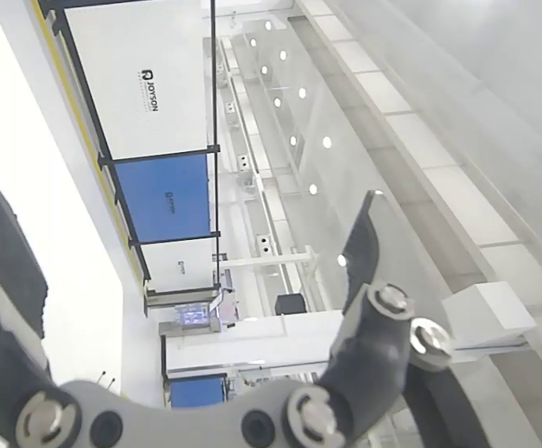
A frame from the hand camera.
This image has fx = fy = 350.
> Which is the closer of the two, the spot at x=78, y=90 or the spot at x=457, y=161?
The spot at x=78, y=90.
> How far away does the spot at x=515, y=333 sit from the point where this was shot?
3.29 meters.
> does the camera sit more than 2 meters from the spot at x=495, y=302
Return a boolean.
True
> Distance of the spot at x=295, y=74 from the lens?
5.41 meters.
> What's the straight distance from the spot at x=78, y=90 over to the spot at x=515, y=333?
3.38 meters.
> What's the camera depth reading for the spot at x=275, y=178?
5.62 meters.
> The spot at x=428, y=34 from the spot at x=495, y=302, distance?
2.61 meters.
> Give an estimate of the distance between the spot at x=295, y=74 and the spot at x=457, y=161.
2.55 meters.
